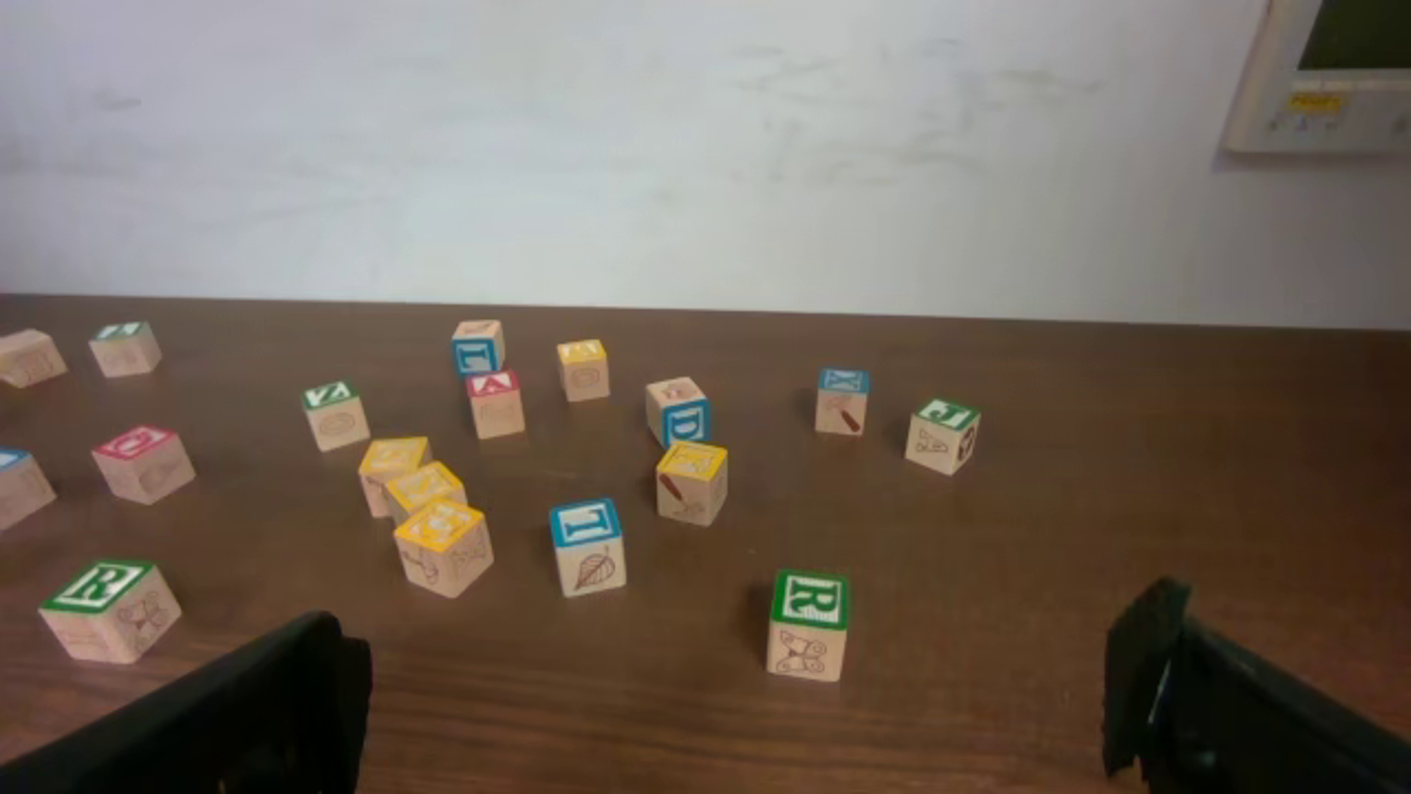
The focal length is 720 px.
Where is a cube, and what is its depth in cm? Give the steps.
Position in the image: (585, 528)
Edge pixels: (581, 504), (597, 589)
Apparent span = sqrt((597 - 581)**2 + (589 - 504)**2) = 86 px
Real span ~ 4.0 cm
Depth = focal length * real span / apparent span = 720 * 4.0 / 86 = 33.5 cm
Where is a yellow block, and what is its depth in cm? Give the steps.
Position in the image: (693, 459)
Edge pixels: (664, 455), (723, 464)
Apparent span = sqrt((723 - 664)**2 + (464 - 455)**2) = 60 px
Real span ~ 3.2 cm
Depth = focal length * real span / apparent span = 720 * 3.2 / 60 = 38.4 cm
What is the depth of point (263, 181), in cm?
62.1
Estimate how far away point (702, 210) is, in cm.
60.2
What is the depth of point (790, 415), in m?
0.484
